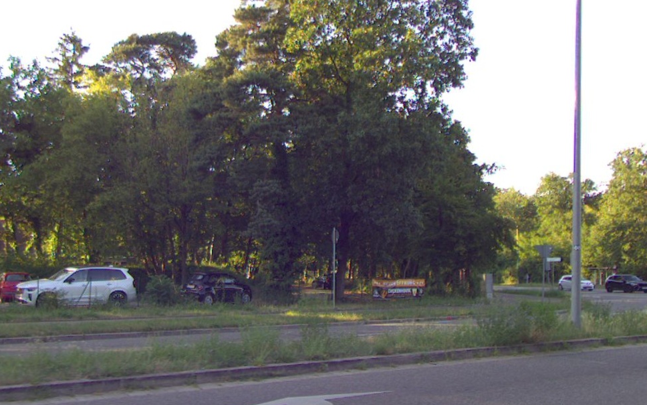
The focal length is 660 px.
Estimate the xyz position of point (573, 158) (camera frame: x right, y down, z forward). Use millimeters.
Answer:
(5145, -836, 14822)

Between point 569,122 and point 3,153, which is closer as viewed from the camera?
point 569,122

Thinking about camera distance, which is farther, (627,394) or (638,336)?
(638,336)

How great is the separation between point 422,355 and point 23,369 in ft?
19.9

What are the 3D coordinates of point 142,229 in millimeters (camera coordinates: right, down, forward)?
(-9843, 1394, 34907)

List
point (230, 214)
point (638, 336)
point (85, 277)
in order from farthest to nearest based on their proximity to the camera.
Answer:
point (230, 214) > point (85, 277) > point (638, 336)

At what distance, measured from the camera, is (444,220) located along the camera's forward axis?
44.6 meters

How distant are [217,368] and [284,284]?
911 inches

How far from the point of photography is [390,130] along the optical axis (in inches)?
1092

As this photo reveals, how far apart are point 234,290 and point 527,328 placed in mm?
15250

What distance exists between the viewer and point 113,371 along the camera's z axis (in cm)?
745

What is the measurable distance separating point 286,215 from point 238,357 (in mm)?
21993

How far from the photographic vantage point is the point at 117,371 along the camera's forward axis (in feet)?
24.5

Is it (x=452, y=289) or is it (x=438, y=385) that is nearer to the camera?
(x=438, y=385)

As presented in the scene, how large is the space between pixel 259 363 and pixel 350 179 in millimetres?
20547

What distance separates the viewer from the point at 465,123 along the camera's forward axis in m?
53.3

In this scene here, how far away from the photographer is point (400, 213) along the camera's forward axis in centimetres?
2910

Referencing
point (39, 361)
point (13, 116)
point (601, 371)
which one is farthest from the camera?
point (13, 116)

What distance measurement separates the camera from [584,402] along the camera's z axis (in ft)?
24.3

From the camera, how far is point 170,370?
7.84 meters

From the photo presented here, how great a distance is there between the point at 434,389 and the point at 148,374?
11.2ft

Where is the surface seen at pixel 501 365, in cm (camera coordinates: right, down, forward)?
(254, 227, 985)

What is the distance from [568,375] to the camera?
910 cm
